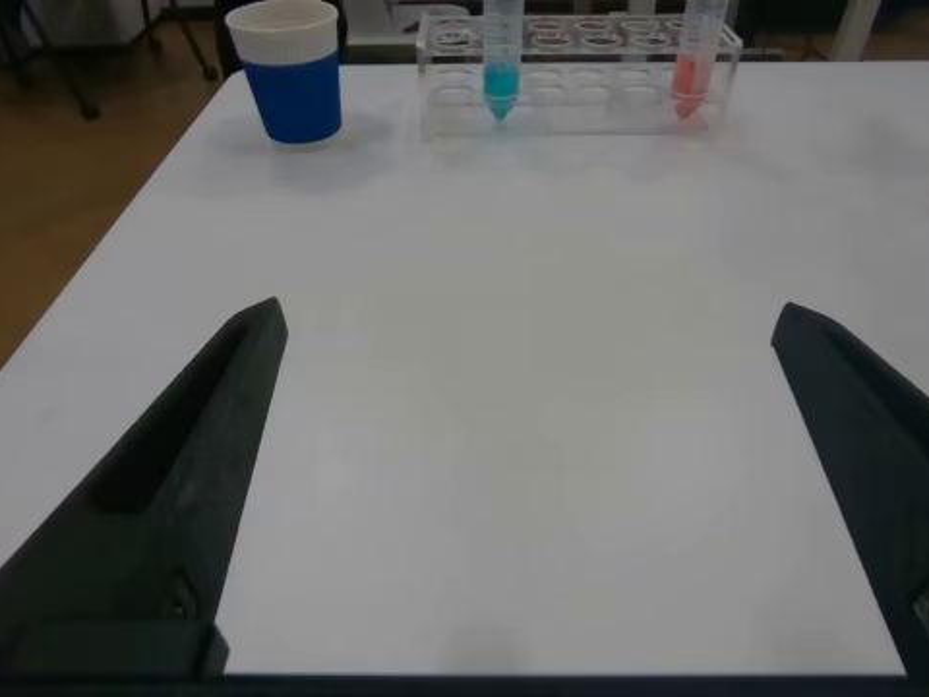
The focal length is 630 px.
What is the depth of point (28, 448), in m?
0.28
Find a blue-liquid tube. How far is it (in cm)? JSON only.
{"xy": [498, 51], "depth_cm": 45.5}
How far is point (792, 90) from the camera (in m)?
0.57
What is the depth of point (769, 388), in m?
0.30
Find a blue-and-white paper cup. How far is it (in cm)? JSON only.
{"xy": [269, 55], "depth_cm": 42.4}
